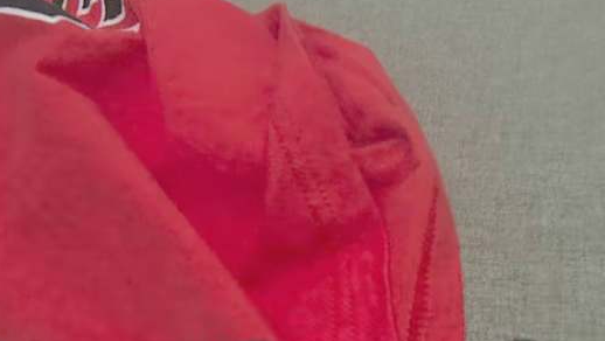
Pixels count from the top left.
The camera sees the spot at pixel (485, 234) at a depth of 6.5 inches.
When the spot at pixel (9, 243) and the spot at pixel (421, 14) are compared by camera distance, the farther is the spot at pixel (421, 14).
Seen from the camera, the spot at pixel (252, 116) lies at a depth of 7.0 inches.
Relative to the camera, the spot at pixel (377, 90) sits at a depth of 7.7 inches.
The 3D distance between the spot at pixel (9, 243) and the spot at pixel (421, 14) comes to 7.2 inches.
